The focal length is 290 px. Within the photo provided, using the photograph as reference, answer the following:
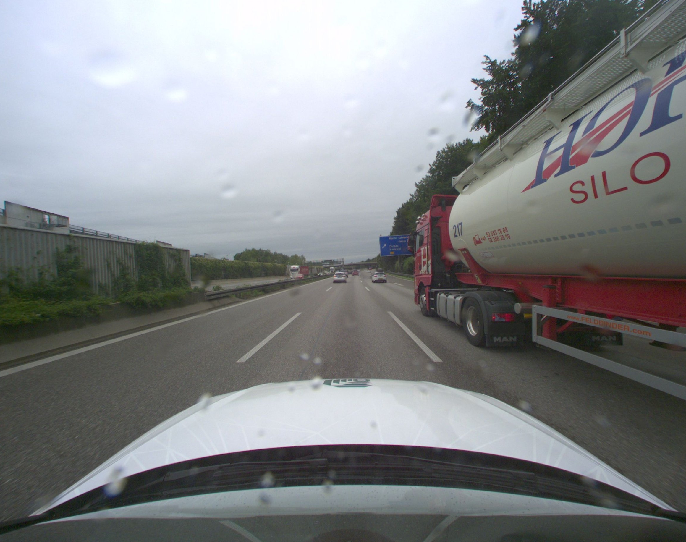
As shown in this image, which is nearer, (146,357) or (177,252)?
(146,357)

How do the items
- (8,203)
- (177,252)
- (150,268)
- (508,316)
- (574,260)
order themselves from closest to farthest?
(574,260) < (508,316) < (150,268) < (177,252) < (8,203)

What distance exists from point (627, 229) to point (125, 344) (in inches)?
338

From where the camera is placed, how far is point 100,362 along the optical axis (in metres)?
4.98

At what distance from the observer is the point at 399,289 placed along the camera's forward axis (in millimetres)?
23412

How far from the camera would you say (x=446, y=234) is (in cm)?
813

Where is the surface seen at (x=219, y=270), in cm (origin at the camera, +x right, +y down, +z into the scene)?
(-2500, -11, 5806)

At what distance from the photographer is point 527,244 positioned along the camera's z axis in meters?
4.31

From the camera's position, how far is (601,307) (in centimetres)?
326

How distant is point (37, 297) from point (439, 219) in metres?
9.94

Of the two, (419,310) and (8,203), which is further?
(8,203)

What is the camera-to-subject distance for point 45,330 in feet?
19.2

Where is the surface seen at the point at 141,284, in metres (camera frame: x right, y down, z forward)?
(-6.71, 0.43, 9.54)

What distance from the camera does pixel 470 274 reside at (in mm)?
6885

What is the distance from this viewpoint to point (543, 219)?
375cm

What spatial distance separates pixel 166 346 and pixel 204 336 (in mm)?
1112

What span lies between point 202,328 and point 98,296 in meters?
3.11

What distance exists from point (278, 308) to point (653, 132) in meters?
11.6

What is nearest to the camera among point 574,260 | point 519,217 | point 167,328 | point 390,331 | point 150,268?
point 574,260

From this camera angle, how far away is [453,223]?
8.14m

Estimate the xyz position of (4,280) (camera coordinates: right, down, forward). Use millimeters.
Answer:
(-7080, 200, 6001)

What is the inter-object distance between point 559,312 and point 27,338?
29.8 feet

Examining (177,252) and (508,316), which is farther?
(177,252)
